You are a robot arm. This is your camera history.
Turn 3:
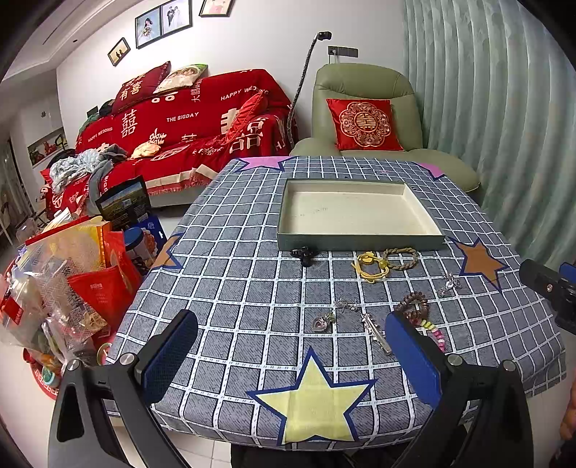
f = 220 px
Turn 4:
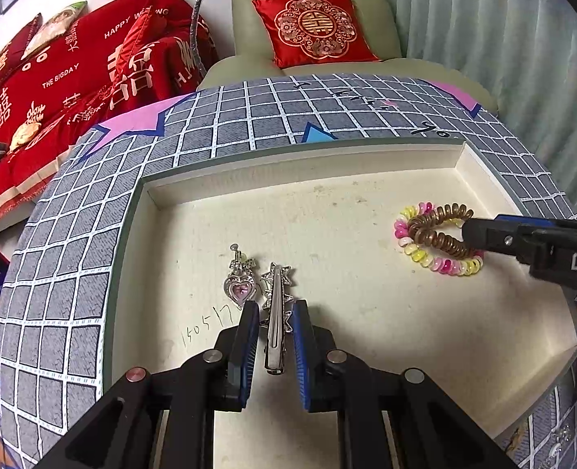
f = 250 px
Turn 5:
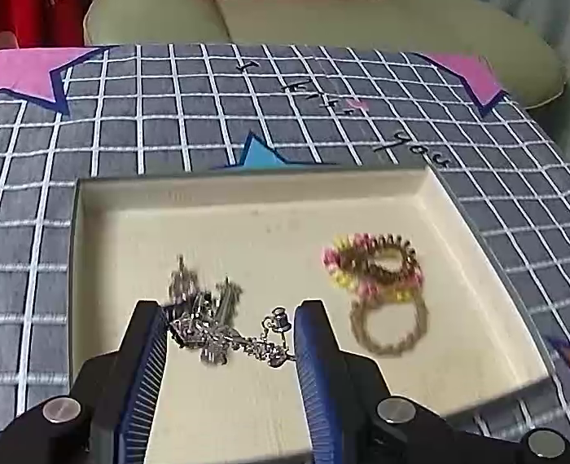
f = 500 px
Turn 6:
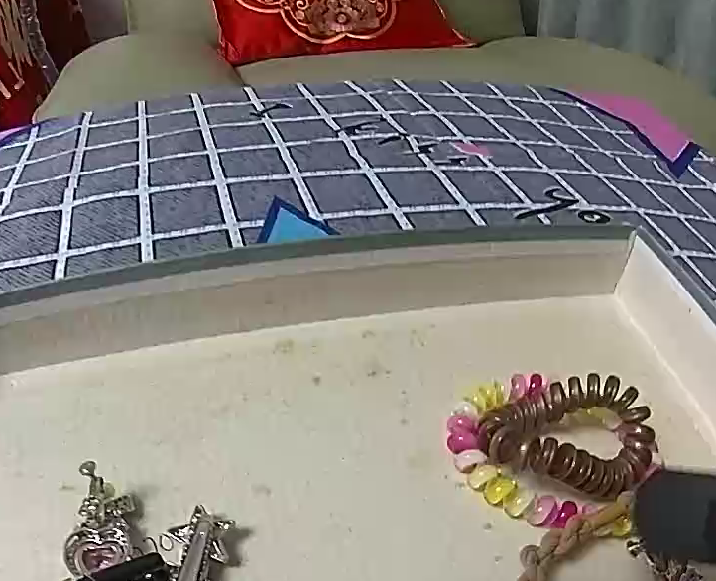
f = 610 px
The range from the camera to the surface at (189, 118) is 39 centimeters.
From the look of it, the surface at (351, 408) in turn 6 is 19 centimeters from the camera.
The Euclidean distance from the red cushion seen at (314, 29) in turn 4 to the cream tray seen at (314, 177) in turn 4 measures 88 centimeters.
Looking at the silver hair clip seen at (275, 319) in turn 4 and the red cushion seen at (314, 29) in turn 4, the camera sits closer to the silver hair clip.
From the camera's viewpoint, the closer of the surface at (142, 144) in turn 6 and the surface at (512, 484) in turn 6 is the surface at (512, 484) in turn 6.
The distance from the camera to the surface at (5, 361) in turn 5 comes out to 26 centimeters.
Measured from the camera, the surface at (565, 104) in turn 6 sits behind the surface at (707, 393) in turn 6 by 28 centimeters.
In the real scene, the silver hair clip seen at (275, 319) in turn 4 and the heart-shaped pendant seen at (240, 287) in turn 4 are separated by 3 centimeters, point to point.
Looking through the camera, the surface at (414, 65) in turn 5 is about 64 centimeters away.
